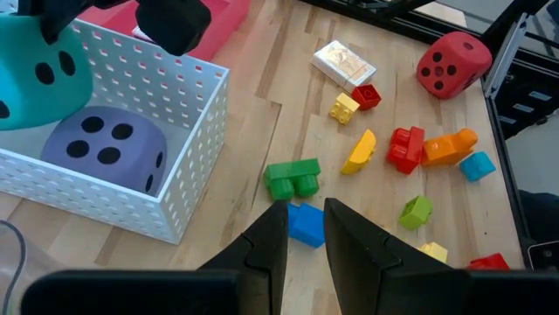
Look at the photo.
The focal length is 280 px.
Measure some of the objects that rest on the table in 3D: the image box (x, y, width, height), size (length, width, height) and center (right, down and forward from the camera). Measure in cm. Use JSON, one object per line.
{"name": "green toy block", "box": [398, 196, 34, 34], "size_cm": [3.4, 2.4, 3.1], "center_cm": [16.8, 7.0, 35.1]}
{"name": "yellow toy block", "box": [341, 130, 35, 45], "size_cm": [6.1, 2.4, 3.2], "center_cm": [10.7, -0.2, 38.0]}
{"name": "red toy block", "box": [386, 127, 38, 48], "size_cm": [6.4, 4.1, 3.1], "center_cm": [17.7, -1.3, 40.3]}
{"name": "yellow toy block", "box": [329, 93, 30, 31], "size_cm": [3.2, 2.4, 3.2], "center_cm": [9.3, -6.8, 41.6]}

